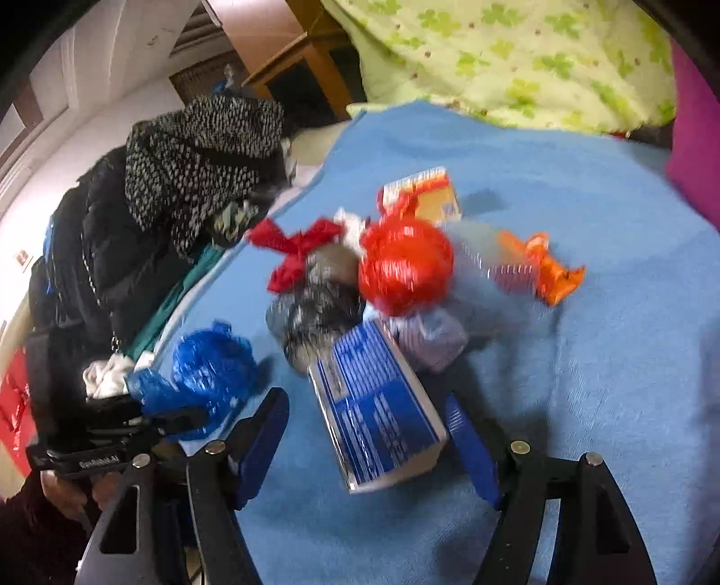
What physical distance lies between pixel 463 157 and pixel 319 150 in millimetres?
475

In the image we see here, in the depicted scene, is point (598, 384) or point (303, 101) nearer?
point (598, 384)

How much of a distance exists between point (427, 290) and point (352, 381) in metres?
0.065

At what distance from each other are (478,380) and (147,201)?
2.290ft

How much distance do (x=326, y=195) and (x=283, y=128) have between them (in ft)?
1.694

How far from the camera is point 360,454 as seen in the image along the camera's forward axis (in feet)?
0.407

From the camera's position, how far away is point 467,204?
28.4 centimetres

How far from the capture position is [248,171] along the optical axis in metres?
0.597

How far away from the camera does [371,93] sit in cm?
78.7

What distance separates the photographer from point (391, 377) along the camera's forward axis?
0.476 ft

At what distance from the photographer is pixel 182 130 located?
21.91 inches

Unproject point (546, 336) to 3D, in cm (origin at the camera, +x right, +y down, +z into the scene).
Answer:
(11.8, 1.2, 15.3)

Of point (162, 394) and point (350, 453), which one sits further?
point (162, 394)

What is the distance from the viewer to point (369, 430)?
0.429 feet

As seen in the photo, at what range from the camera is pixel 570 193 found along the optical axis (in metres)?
0.226

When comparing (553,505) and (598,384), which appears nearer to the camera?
(553,505)

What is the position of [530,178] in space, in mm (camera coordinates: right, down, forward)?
(210, -176, 271)

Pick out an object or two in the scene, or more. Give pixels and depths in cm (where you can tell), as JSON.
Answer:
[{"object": "blue carton", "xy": [378, 405], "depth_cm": 13.7}, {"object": "wooden chair", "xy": [306, 59]}, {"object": "red bag ball", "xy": [405, 266], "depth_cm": 13.3}, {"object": "orange card box", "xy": [423, 189], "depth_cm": 25.5}, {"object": "orange wrapper", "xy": [549, 266], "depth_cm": 15.1}]
